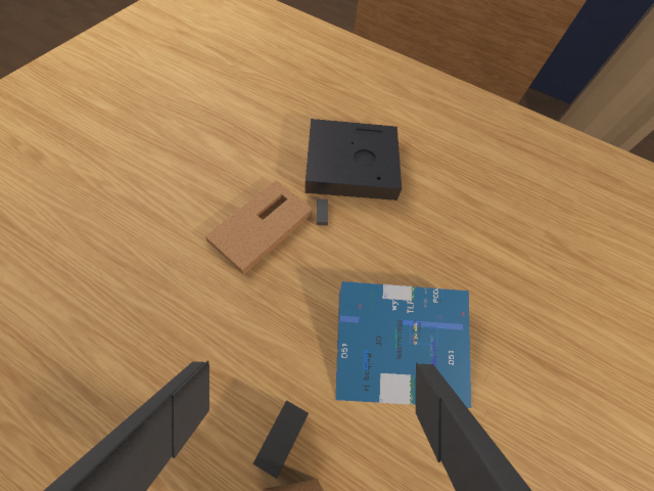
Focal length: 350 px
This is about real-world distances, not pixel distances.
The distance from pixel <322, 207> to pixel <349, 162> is 8.4 cm.
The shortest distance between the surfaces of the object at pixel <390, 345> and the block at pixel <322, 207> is 10.4 cm.
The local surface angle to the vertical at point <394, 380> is 74°.
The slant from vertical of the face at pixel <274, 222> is 90°.
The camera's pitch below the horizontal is 61°.
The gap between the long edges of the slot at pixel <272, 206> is 1.3 cm.
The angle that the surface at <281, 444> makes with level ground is 0°.
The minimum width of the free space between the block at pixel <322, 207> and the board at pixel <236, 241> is 0.6 cm.
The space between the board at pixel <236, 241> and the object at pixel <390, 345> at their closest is 10.9 cm.
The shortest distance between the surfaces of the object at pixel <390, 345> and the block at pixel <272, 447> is 3.5 cm.
